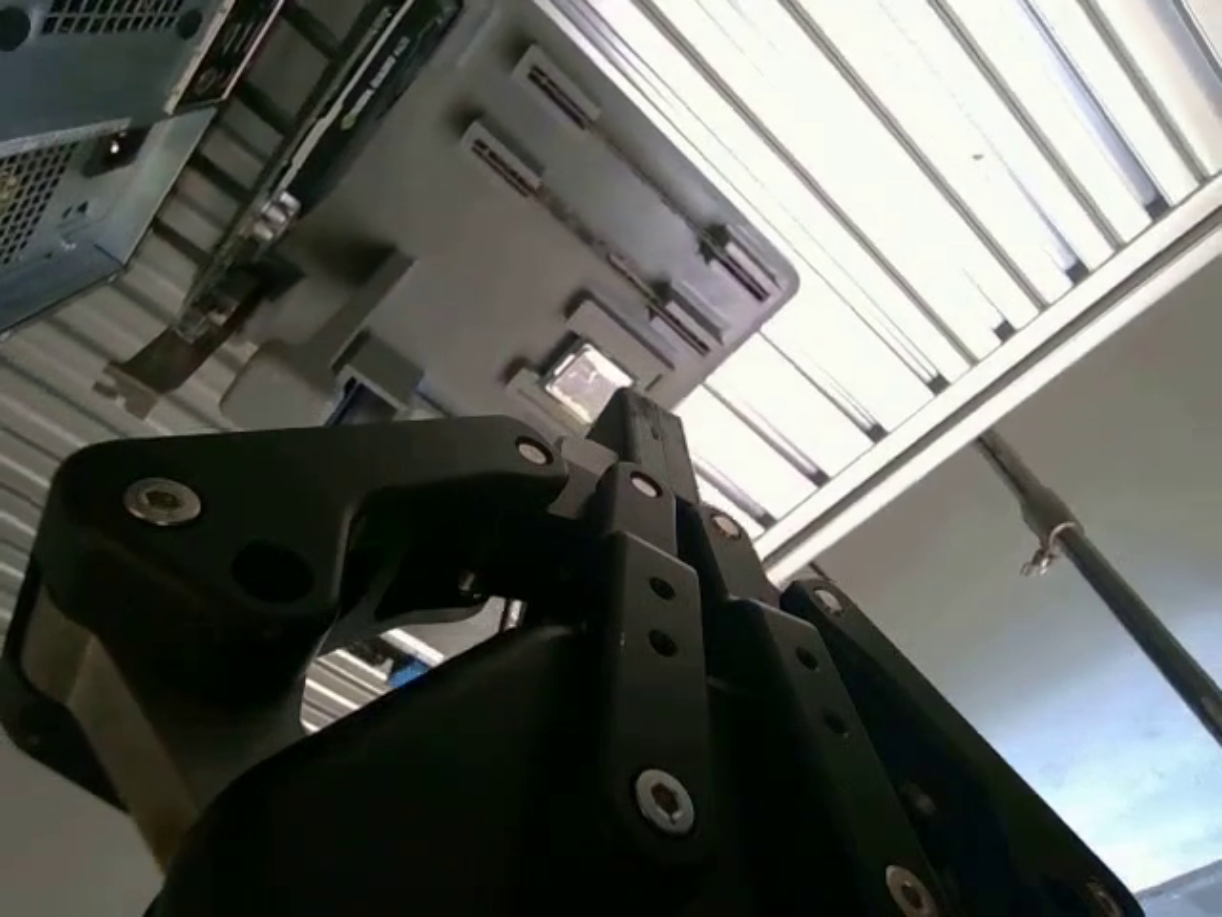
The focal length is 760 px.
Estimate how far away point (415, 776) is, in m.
0.06
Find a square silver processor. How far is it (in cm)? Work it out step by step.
Pixel: (587, 377)
Edges: (565, 407), (607, 358)
Apparent size = √((607 − 565)² + (407 − 358)²) = 65 px
Physical size ≈ 3.3 cm
Depth = focal length × physical size ÷ apparent size = 760 × 3.3 ÷ 65 = 38.6 cm
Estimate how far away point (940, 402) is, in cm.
39.0
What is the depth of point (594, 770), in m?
0.06
